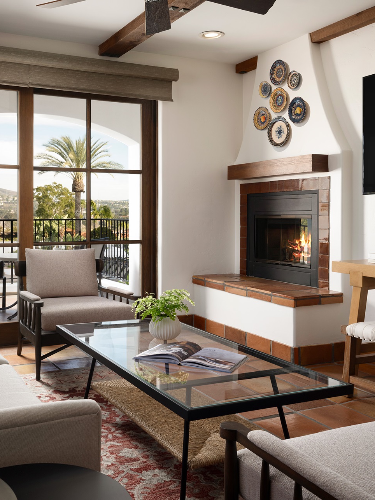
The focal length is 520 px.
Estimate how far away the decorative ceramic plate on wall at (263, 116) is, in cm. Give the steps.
Endpoints: (262, 106), (262, 130)
True span ≈ 21.1 cm
Span in pixels = 130 - 106 = 24 px
Distance = focal length × true span / span in pixels = 520 × 21.1 / 24 = 457.2 cm
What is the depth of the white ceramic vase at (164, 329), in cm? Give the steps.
Endpoints: (148, 329), (181, 329)
True span ≈ 16.4 cm
Span in pixels = 181 - 148 = 33 px
Distance = focal length × true span / span in pixels = 520 × 16.4 / 33 = 258.4 cm
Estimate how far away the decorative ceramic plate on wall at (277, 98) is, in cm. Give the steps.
Endpoints: (278, 87), (278, 112)
True span ≈ 21.0 cm
Span in pixels = 112 - 87 = 25 px
Distance = focal length × true span / span in pixels = 520 × 21.0 / 25 = 436.8 cm
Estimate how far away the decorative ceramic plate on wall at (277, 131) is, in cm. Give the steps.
Endpoints: (279, 116), (279, 146)
True span ≈ 25.6 cm
Span in pixels = 146 - 116 = 30 px
Distance = focal length × true span / span in pixels = 520 × 25.6 / 30 = 443.7 cm
